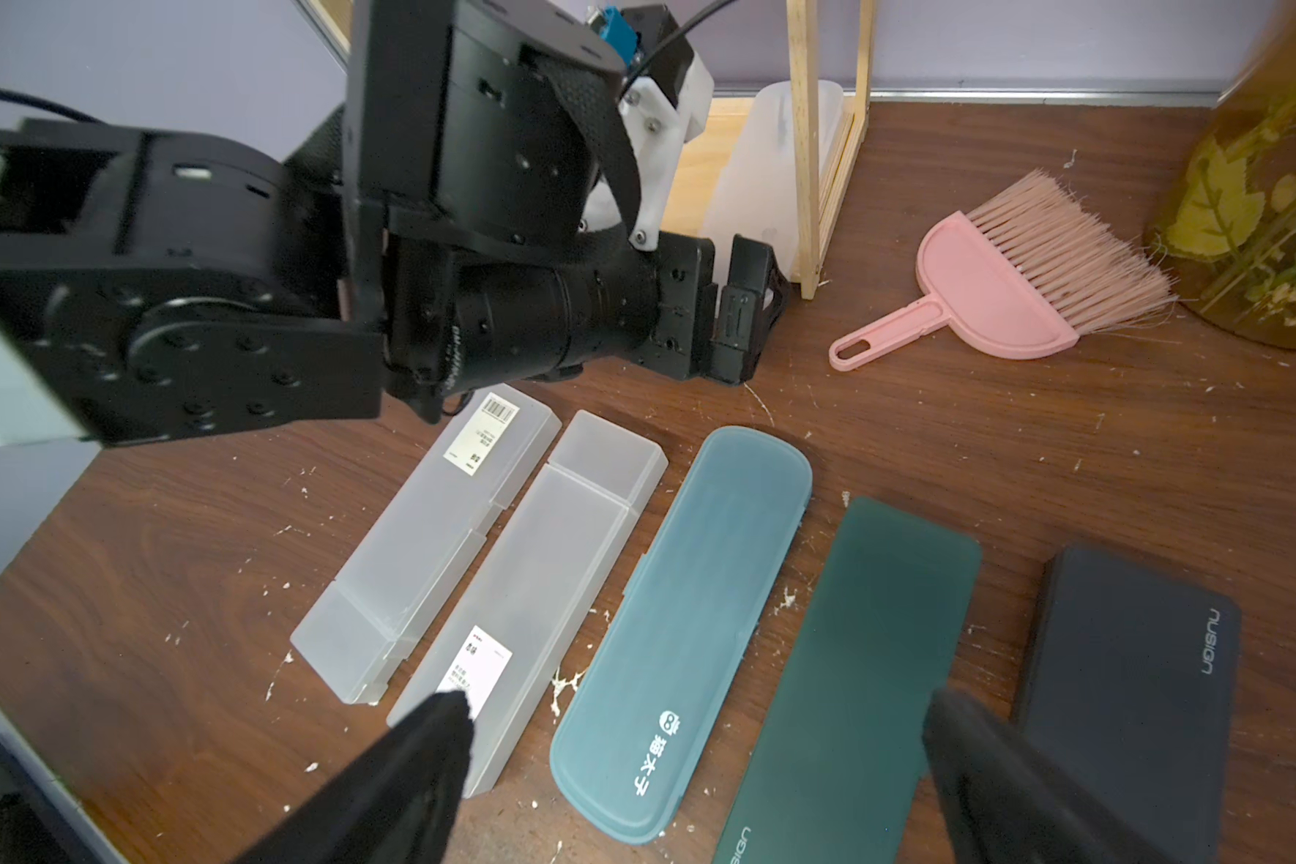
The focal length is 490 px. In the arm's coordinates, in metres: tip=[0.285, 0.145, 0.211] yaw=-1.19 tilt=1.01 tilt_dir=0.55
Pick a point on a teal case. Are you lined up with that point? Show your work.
Teal case: pixel (638, 721)
Spot straight below the gripper: (768, 738)
Error right in the image ≈ -0.069 m
Error up in the image ≈ 0.007 m
Image right, in the arm's axes = (cos(yaw), sin(yaw)) = (cos(-1.19), sin(-1.19)) = (0.372, -0.928)
Image up, in the arm's axes = (-sin(yaw), cos(yaw)) = (0.928, 0.372)
Move = error right * image right + error up * image up = -0.069 * (0.372, -0.928) + 0.007 * (0.928, 0.372) = (-0.019, 0.067) m
New position = tip + move = (0.285, 0.145) + (-0.019, 0.067) = (0.266, 0.212) m
Distance to move = sqrt((-0.019)^2 + 0.067^2) = 0.070 m
Lined up (within 0.02 m)? 0.070 >= 0.02, so no
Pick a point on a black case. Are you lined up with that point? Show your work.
Black case: pixel (1122, 709)
Spot straight below the gripper: (768, 738)
Error right in the image ≈ 0.154 m
Error up in the image ≈ 0.011 m
Image right, in the arm's axes = (cos(yaw), sin(yaw)) = (cos(-1.19), sin(-1.19)) = (0.372, -0.928)
Image up, in the arm's axes = (-sin(yaw), cos(yaw)) = (0.928, 0.372)
Move = error right * image right + error up * image up = 0.154 * (0.372, -0.928) + 0.011 * (0.928, 0.372) = (0.067, -0.139) m
New position = tip + move = (0.285, 0.145) + (0.067, -0.139) = (0.352, 0.006) m
Distance to move = sqrt(0.067^2 + (-0.139)^2) = 0.154 m
Lined up (within 0.02 m)? 0.154 >= 0.02, so no
